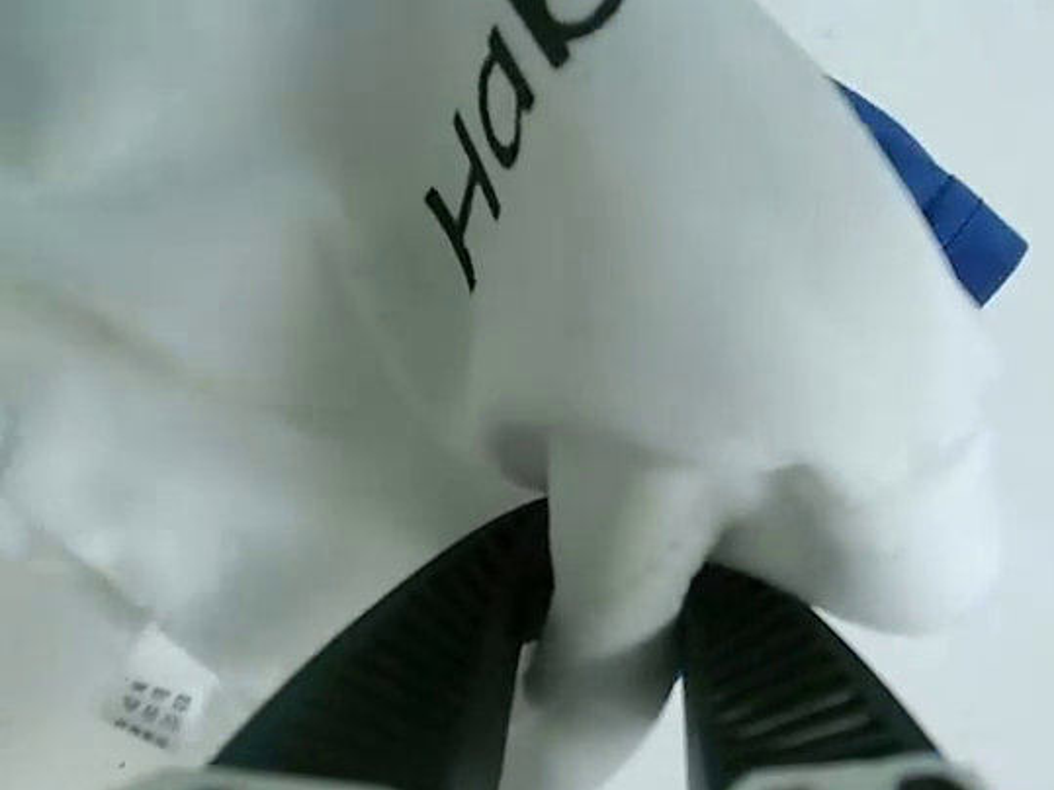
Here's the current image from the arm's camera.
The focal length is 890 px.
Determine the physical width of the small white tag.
About 1.8 cm, judging by the image.

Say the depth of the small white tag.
Its depth is about 19.6 cm.

